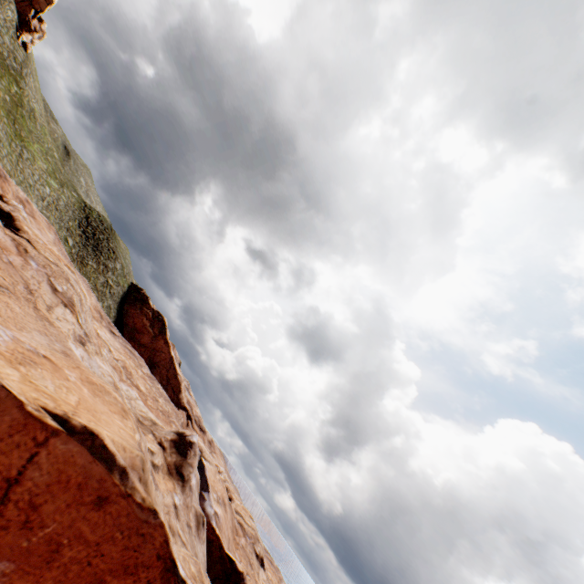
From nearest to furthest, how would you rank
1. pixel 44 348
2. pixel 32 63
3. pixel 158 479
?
1. pixel 44 348
2. pixel 158 479
3. pixel 32 63

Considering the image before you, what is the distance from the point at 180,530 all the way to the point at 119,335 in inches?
1030

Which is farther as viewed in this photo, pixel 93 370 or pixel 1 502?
pixel 93 370

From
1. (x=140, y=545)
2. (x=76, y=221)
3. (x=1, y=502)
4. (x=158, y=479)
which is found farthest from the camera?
(x=76, y=221)

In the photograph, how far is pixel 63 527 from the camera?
8.15 meters

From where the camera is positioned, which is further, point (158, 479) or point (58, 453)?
point (158, 479)

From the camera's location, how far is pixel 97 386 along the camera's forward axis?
43.3 ft

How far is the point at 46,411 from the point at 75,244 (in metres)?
43.1

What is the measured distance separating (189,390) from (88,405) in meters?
66.7

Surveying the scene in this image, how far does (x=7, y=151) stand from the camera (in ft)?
109

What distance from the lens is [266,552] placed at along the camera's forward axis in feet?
187

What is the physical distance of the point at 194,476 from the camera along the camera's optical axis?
80.8ft

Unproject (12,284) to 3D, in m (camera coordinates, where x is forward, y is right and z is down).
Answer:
(14.99, -14.36, -0.40)

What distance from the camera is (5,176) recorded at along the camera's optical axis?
29250 millimetres

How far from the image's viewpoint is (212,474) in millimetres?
33156

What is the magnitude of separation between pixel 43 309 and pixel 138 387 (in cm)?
1780

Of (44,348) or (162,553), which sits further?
(44,348)

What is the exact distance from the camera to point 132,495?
373 inches

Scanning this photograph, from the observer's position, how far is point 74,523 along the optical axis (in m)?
8.31

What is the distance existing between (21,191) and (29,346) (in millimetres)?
30919

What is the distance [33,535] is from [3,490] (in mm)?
1543

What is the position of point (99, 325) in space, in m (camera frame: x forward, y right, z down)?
(33.91, -22.41, 3.87)

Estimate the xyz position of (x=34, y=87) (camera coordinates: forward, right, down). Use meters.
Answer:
(51.22, -45.22, -35.93)
